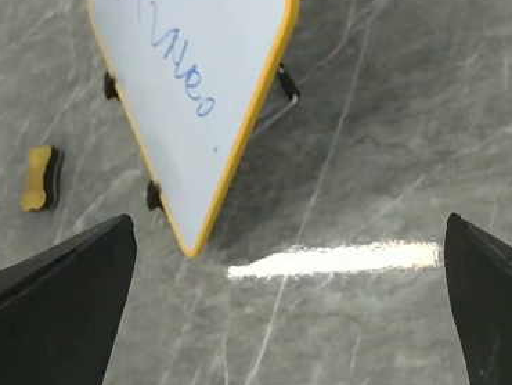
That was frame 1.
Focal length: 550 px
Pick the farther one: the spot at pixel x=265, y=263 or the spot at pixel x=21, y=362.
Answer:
spot at pixel x=265, y=263
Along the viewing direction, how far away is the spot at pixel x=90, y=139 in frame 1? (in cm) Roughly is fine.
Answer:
62
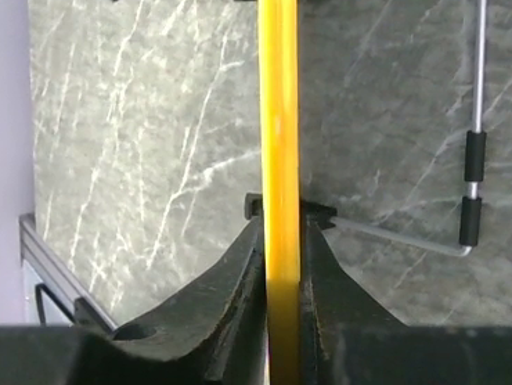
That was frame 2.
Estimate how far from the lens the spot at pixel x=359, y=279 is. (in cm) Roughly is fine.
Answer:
36
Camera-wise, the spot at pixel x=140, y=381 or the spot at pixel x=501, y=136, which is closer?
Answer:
spot at pixel x=140, y=381
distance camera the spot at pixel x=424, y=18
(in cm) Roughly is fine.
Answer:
28
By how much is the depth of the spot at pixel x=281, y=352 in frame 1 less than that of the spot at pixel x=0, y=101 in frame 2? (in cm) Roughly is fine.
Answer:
32
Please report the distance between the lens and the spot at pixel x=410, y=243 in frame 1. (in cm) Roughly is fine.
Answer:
40
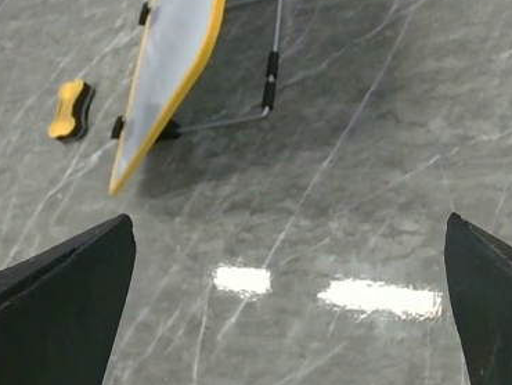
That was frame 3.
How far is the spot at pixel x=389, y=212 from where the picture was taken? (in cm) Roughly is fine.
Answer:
41
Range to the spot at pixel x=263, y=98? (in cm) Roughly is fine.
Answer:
51
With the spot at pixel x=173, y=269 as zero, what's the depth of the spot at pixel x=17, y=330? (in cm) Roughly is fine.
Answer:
-39
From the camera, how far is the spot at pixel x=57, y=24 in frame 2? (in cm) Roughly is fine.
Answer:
64
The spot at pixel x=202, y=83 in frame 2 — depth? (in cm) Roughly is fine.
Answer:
45
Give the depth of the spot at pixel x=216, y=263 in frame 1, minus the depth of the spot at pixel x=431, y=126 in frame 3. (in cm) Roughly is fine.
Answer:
7
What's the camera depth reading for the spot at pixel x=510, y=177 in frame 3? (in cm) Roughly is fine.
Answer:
37
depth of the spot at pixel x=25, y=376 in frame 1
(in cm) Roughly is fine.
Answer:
10
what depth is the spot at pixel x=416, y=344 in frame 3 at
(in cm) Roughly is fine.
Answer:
37
